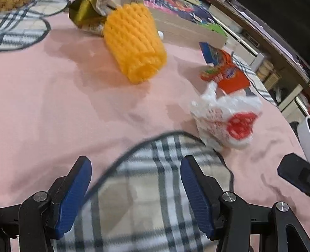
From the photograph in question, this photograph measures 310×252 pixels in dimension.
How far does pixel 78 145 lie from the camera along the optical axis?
13.9 cm

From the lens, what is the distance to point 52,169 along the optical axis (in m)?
0.12

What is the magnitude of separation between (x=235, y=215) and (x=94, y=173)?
99mm

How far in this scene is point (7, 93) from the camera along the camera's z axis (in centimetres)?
13.0

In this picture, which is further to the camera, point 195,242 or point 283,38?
point 283,38

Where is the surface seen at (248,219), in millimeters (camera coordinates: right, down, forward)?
(40, 39, 67)

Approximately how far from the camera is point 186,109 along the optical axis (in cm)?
21.3

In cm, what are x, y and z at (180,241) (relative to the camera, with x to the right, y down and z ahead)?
(2.1, 8.9, 12.9)

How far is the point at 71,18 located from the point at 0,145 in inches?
6.03

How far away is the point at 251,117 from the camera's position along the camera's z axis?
6.55 inches

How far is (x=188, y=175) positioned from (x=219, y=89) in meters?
0.20

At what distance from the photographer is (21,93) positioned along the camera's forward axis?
0.14 metres

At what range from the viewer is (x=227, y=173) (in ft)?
0.60

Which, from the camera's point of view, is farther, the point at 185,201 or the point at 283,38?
the point at 283,38

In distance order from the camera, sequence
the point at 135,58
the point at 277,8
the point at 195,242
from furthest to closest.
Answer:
the point at 277,8
the point at 135,58
the point at 195,242

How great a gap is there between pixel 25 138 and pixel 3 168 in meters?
0.03

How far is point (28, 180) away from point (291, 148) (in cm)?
35.8

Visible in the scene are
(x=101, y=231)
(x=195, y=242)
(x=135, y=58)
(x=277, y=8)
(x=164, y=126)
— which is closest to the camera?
(x=101, y=231)

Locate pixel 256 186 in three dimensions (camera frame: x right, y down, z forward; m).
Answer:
(0.118, 0.070, 0.193)

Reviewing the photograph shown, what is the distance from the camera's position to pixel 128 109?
0.588 feet

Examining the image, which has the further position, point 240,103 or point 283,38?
point 283,38

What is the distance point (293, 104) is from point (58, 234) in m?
1.43

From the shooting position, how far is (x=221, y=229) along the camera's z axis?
0.07m
